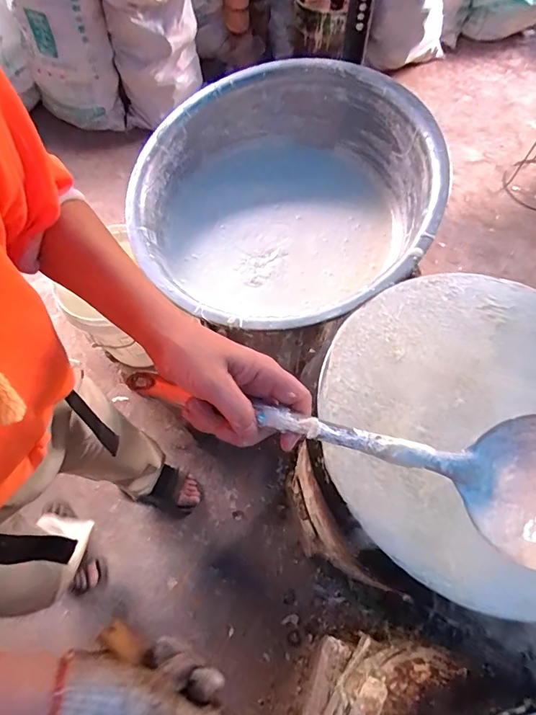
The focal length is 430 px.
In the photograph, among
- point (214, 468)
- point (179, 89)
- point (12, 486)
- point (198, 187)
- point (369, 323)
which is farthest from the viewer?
point (179, 89)

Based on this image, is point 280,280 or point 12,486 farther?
point 280,280

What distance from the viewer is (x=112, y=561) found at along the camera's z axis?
3.807 ft

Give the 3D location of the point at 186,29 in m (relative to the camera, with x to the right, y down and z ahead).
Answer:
(-0.295, -1.193, 1.580)

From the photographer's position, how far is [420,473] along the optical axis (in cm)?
44.0

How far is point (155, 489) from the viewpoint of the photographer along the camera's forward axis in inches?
47.13

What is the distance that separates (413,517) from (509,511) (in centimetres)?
13.9

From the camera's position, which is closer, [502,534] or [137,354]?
[502,534]

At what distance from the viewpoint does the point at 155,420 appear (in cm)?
131.2

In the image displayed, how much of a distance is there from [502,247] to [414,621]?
4.135ft

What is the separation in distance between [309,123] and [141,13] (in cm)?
102.9

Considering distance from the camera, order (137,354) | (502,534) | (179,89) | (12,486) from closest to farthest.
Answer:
(502,534) → (12,486) → (137,354) → (179,89)

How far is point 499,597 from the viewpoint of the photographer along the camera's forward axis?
0.394 m

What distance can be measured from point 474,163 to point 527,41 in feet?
3.305

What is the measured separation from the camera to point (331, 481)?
1.463 ft

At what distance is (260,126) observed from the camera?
93.5 centimetres

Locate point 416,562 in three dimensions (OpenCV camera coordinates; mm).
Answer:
(139, 192, 406)

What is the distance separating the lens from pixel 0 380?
0.208 m

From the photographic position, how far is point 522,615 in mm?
385

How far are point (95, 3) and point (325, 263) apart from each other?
1.446 meters

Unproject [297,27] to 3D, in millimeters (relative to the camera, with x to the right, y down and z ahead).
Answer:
(128, -1450, 1907)

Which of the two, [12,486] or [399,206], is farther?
[399,206]

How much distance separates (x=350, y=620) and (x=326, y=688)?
0.242 meters
